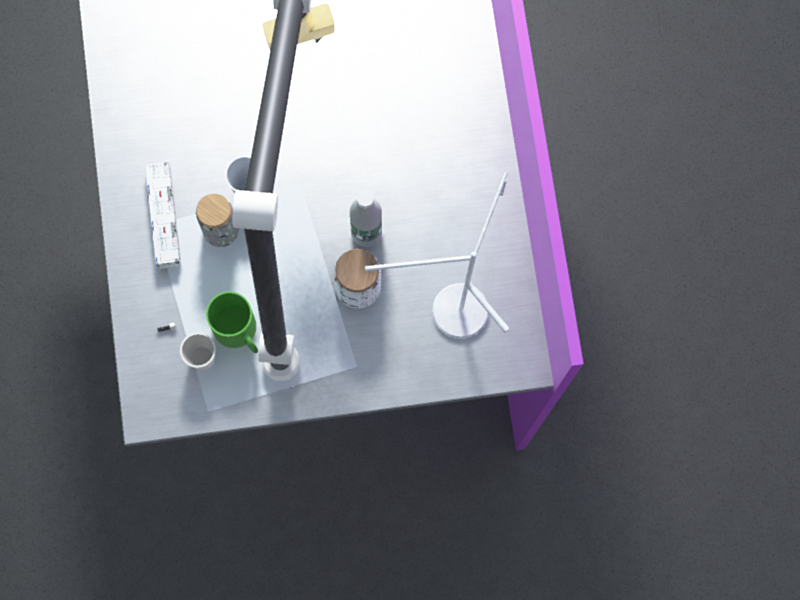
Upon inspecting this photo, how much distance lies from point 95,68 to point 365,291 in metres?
0.72

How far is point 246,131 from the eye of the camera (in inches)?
121.73

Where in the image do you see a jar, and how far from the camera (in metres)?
[216, 220], 2.902 metres

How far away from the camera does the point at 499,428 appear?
12.601ft

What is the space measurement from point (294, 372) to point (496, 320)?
1.389 ft

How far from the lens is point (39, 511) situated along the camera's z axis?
378.3 centimetres

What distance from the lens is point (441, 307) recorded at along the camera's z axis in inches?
118.32

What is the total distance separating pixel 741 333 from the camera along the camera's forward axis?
3.90m

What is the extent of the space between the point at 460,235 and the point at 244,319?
0.44 m

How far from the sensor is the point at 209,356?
117.61 inches

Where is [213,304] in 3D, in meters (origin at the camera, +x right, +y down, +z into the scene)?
(-0.344, 0.008, 2.924)

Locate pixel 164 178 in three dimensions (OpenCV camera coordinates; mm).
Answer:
(-449, -232, 3028)

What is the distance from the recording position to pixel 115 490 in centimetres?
379.6

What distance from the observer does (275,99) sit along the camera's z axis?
93.18 inches

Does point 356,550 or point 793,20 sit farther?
point 793,20

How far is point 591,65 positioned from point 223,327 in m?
1.48

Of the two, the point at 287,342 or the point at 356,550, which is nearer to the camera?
the point at 287,342

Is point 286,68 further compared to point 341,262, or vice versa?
point 341,262
